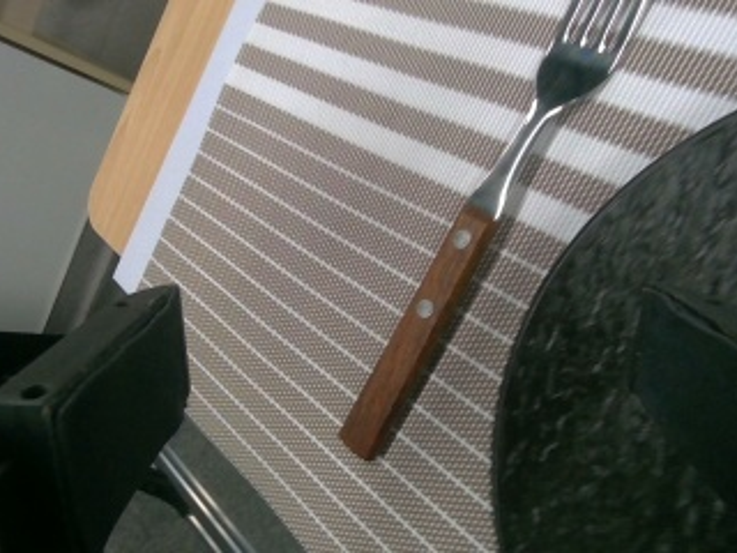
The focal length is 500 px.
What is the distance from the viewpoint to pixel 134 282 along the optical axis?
0.906 feet

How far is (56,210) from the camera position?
47.14 inches

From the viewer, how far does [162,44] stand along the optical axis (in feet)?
1.06

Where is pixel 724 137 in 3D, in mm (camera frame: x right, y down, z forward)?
(89, -35, 127)

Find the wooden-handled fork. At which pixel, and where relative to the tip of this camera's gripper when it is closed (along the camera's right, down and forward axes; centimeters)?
[468,245], offset (2.6, -1.8, 5.2)

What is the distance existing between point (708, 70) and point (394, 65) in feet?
0.36

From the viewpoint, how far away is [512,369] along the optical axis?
0.14 m

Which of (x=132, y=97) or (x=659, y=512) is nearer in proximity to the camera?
(x=659, y=512)

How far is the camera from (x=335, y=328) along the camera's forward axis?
0.673ft

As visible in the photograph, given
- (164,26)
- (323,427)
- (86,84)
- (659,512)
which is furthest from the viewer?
(86,84)

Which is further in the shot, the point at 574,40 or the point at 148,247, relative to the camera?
the point at 148,247

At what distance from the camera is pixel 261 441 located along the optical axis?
0.22 meters

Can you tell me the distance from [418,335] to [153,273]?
166 millimetres

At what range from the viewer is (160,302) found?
3.41 inches

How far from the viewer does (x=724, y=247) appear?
12.9 centimetres

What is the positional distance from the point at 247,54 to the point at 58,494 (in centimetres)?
23.8

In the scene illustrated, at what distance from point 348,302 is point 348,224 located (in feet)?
0.11

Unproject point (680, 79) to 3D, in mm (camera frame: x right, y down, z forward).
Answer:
(94, -60, 152)
